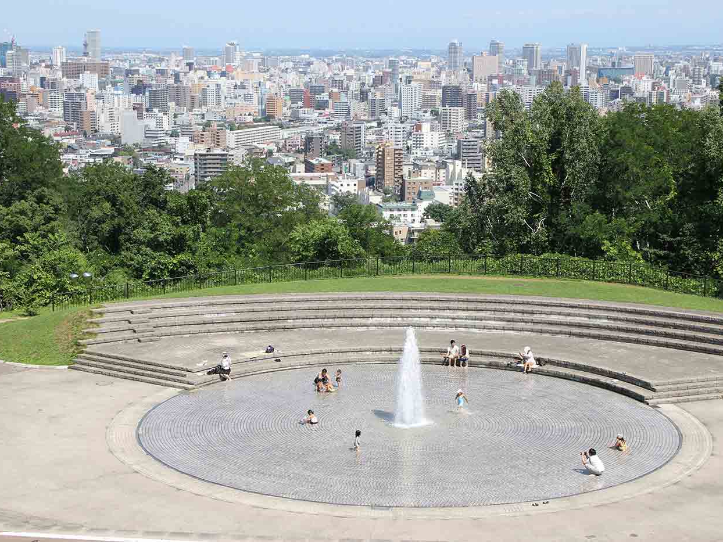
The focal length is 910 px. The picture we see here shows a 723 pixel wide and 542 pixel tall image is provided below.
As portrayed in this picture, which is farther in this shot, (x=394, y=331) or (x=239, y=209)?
(x=239, y=209)

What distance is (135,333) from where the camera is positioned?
35.8 m

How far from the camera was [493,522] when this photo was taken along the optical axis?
20247 millimetres

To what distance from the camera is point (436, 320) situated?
37434 mm

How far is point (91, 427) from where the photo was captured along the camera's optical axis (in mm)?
26472

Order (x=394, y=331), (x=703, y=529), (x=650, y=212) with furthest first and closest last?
1. (x=650, y=212)
2. (x=394, y=331)
3. (x=703, y=529)

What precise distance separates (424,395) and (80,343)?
13.5 metres

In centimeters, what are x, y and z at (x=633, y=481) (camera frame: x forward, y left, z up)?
(2251, -676, -524)

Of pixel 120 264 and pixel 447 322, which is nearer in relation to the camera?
pixel 447 322

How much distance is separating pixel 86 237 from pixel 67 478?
3906 cm

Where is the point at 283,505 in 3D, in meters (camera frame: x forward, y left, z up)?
(21.18, 1.82, -5.46)

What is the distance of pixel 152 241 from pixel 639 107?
3203 cm

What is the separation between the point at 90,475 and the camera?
74.8ft

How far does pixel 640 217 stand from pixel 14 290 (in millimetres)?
31224

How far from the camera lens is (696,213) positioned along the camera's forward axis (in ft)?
150

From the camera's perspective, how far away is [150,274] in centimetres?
4510

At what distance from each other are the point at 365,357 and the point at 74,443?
12.2 m

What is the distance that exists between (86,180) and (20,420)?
4206cm

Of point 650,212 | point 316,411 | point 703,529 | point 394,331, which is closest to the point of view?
point 703,529

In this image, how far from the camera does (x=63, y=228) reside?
5416cm

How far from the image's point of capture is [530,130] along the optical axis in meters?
48.6

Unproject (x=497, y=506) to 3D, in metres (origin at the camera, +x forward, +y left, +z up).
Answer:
(21.07, -3.15, -5.46)
